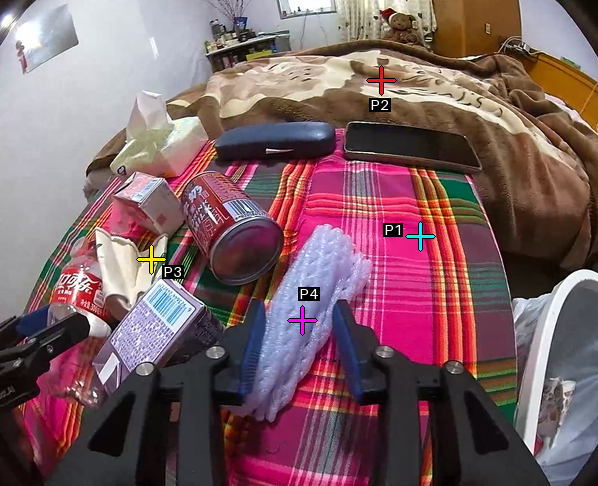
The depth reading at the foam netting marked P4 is one hundred nine millimetres.
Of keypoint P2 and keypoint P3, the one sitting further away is keypoint P2.
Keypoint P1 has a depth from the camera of one hundred sixty millimetres.
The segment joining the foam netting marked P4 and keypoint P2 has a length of eight hundred forty-six millimetres.
